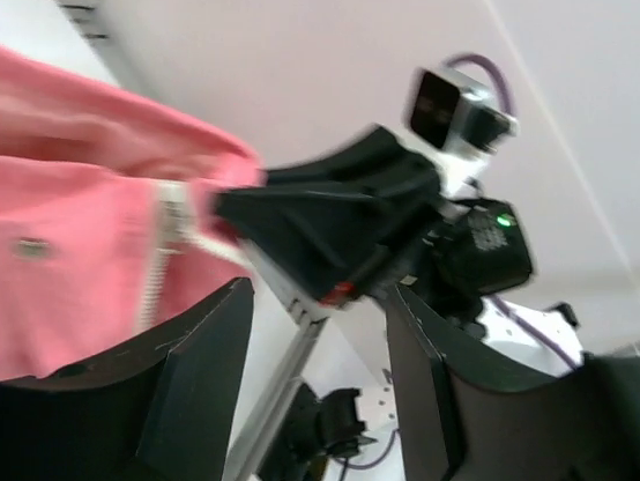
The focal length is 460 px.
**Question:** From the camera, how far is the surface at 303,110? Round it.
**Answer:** 0.78 metres

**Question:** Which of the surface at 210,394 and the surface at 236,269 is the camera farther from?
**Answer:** the surface at 236,269

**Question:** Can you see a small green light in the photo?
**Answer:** Yes, a small green light is glowing on a black part of the robot arm at the right.

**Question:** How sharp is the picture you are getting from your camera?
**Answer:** Rather blurry

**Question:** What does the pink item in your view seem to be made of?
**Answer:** It seems to be made of soft fabric.

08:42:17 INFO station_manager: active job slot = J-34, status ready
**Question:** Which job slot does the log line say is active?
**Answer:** J-34

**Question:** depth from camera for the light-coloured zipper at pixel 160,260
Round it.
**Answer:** 0.22 metres

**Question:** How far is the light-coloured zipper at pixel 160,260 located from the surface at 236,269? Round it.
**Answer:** 0.04 metres

